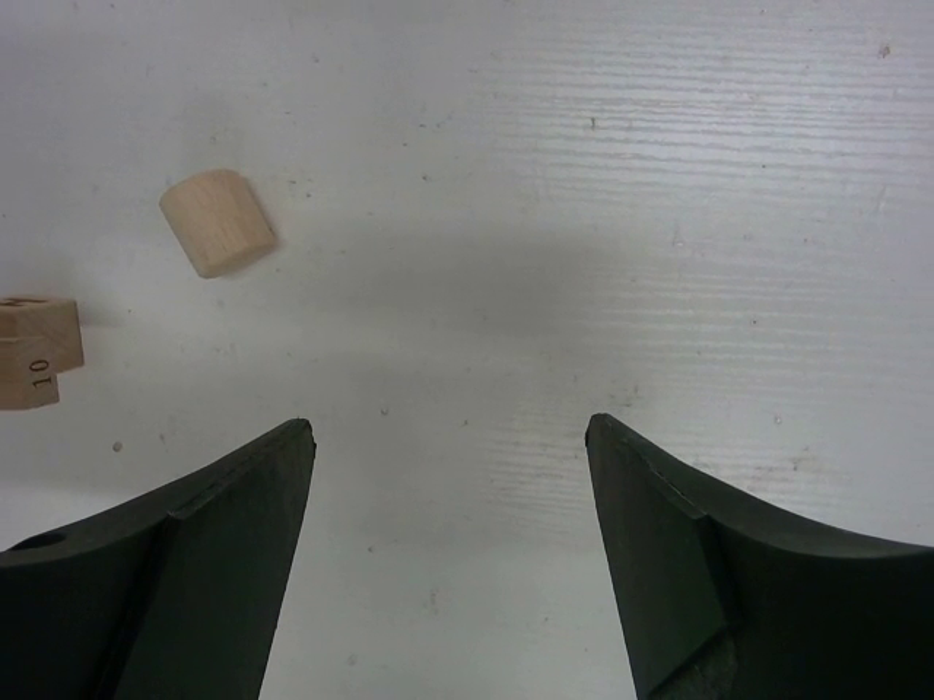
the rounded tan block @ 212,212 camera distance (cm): 19
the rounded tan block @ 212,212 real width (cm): 3
